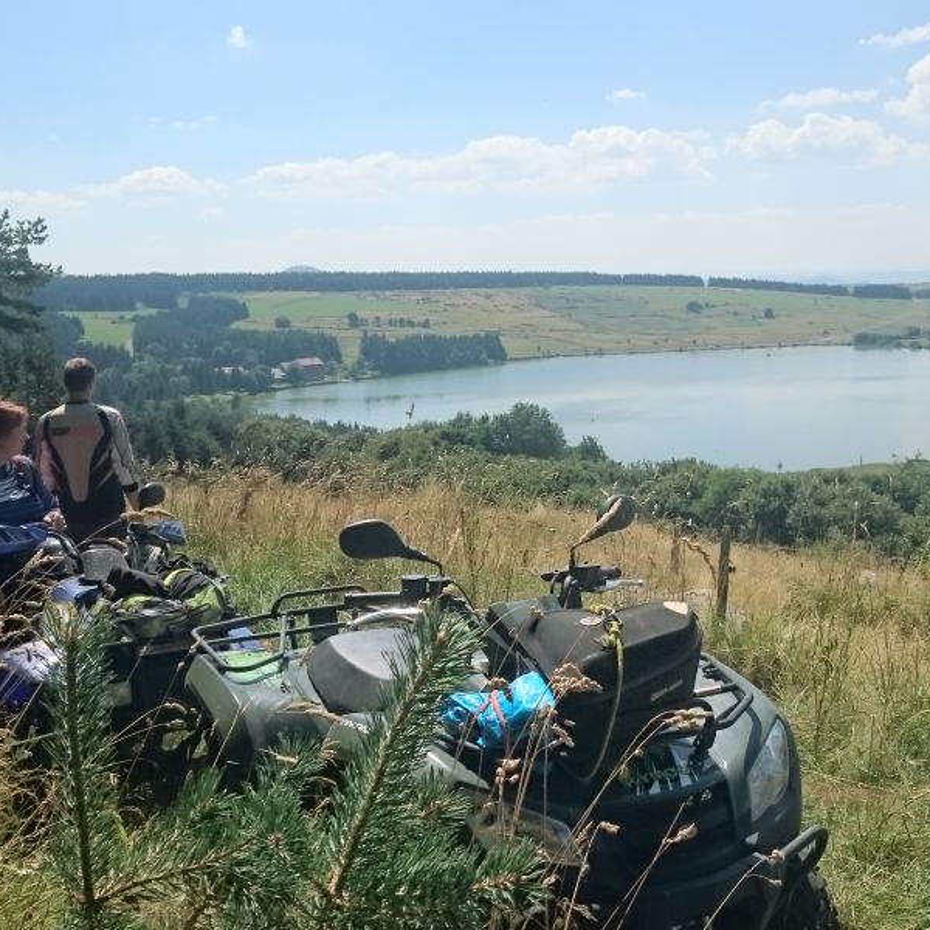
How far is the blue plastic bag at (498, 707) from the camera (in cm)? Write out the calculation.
Opposite edges: (444, 725), (554, 695)
True size ≈ 28.8 cm
Size in the image = √((554 - 444)² + (725 - 695)²) = 114 px
Focal length ≈ 990 px
Distance = focal length · true size / size in the image = 990 · 28.8 / 114 = 250.1 cm
